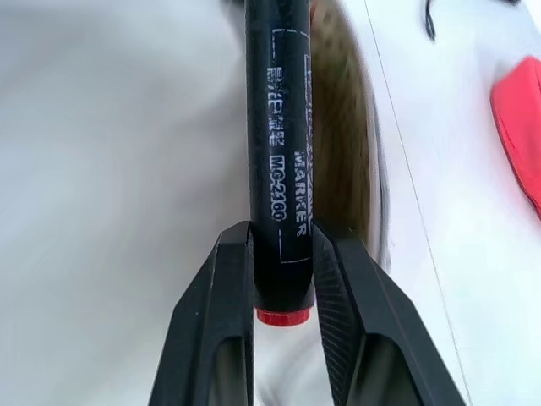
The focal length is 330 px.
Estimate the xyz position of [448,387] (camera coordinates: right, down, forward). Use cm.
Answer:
(3.0, 3.0, 5.3)

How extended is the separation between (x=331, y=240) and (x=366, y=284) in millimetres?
16

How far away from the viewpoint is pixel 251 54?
9.2 cm

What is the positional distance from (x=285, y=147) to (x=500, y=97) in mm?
425

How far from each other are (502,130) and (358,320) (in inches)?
16.66

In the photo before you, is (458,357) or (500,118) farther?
(500,118)

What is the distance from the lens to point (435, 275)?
10.52 inches

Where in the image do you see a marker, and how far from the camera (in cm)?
(279,170), 9.0 cm

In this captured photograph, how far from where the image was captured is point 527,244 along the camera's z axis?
330 millimetres

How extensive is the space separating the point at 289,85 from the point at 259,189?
2.9 cm

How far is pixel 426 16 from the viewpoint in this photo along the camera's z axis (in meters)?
0.409

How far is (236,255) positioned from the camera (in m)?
0.074

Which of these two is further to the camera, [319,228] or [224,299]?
[319,228]

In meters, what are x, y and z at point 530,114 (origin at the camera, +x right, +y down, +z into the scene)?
(0.290, -0.097, 0.360)

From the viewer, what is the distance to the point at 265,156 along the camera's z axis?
0.296ft

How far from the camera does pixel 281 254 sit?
9.1cm

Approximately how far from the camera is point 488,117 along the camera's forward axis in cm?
39.1

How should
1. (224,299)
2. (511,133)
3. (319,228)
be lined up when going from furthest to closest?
1. (511,133)
2. (319,228)
3. (224,299)
